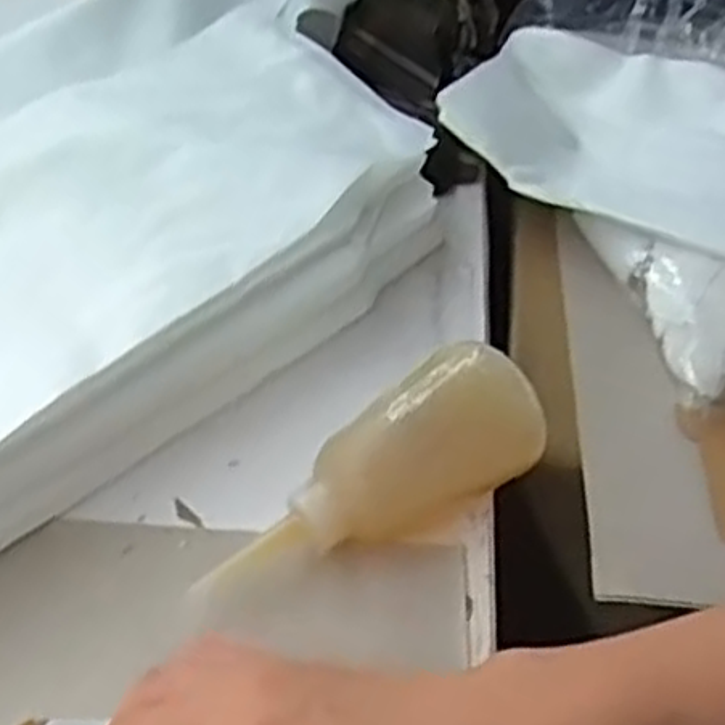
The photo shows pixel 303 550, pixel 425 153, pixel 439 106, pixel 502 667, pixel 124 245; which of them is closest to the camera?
pixel 502 667

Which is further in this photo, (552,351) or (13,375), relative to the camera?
(552,351)

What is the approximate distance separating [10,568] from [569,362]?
12.06 inches

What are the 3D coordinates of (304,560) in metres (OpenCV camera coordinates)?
(-0.025, 0.085, 0.471)

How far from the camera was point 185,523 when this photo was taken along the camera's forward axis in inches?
19.80

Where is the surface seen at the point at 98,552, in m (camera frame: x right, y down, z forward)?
(-0.118, 0.085, 0.491)

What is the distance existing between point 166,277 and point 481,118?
26.9 cm

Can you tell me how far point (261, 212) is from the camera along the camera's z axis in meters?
0.54

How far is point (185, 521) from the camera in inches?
19.84

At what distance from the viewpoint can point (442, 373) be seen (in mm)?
485

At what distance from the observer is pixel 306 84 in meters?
0.62

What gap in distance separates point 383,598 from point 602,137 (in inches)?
15.06

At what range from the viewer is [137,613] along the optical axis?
0.47 meters

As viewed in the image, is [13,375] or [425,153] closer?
[13,375]

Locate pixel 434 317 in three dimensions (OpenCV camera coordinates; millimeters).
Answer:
(41, -25, 615)

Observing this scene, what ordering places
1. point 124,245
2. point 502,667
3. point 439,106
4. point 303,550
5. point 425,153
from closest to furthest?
1. point 502,667
2. point 303,550
3. point 124,245
4. point 425,153
5. point 439,106

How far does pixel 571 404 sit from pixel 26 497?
0.28 metres

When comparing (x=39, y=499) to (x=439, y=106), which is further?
(x=439, y=106)

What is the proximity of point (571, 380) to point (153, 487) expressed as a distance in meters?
0.23

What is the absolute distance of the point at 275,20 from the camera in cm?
65.8

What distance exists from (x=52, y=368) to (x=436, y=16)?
37.1cm

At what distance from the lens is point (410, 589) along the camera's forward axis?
48.3cm

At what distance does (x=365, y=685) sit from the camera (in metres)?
0.38
